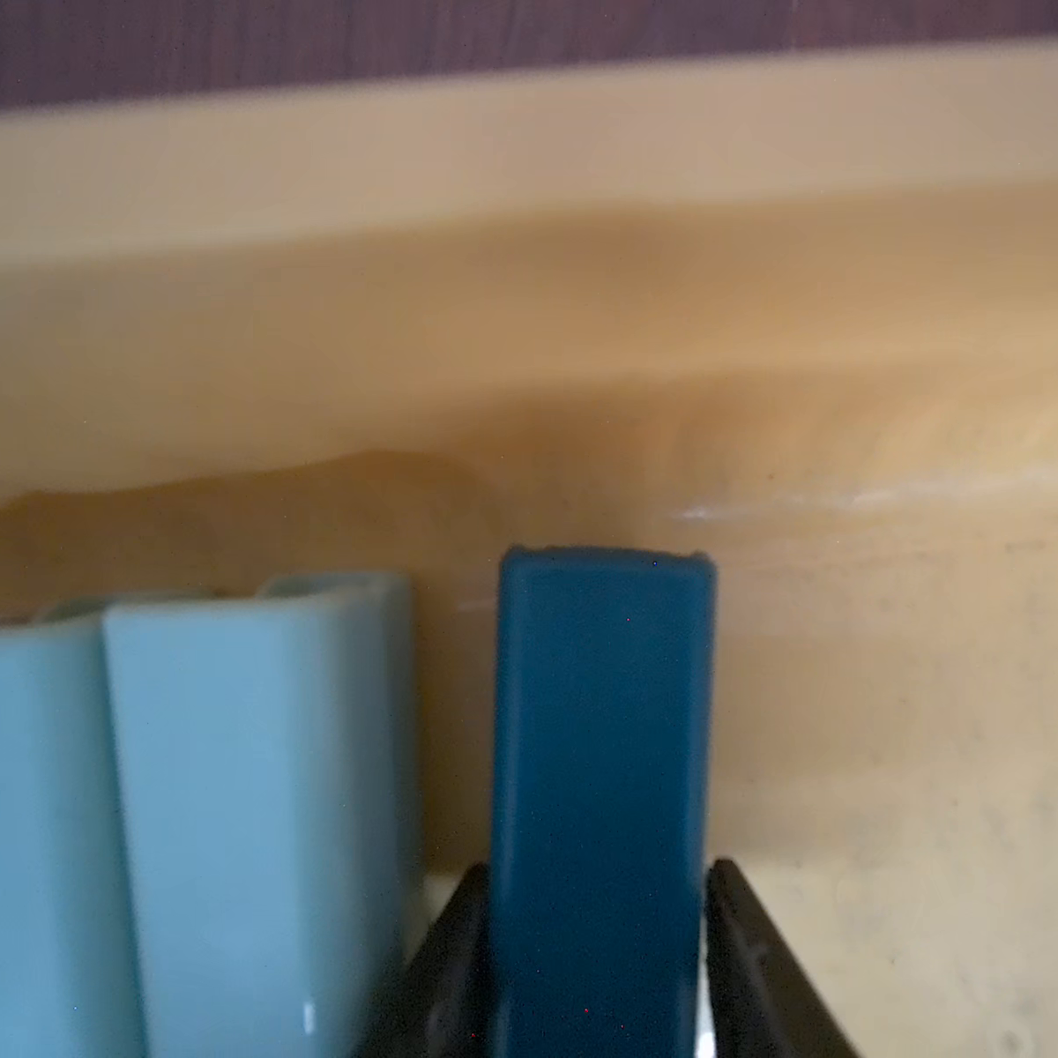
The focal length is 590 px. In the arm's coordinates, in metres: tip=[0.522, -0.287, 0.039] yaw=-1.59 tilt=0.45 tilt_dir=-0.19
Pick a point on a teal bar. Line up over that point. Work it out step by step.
Teal bar: at (601, 715)
Spot straight below the gripper: (611, 869)
Offset right in the image: about -0.003 m
Offset up in the image: about 0.029 m
Image right, in the arm's axes = (cos(yaw), sin(yaw)) = (cos(-1.59), sin(-1.59)) = (-0.019, -1.000)
Image up, in the arm's axes = (-sin(yaw), cos(yaw)) = (1.000, -0.019)
Move = offset right * image right + offset up * image up = -0.003 * (-0.019, -1.000) + 0.029 * (1.000, -0.019) = (0.029, 0.002) m
New position = tip + move = (0.522, -0.287) + (0.029, 0.002) = (0.551, -0.285) m
Length of the move = sqrt(0.029^2 + 0.002^2) = 0.029 m
Already lined up (within 0.02 m)? 0.029 >= 0.02, so no
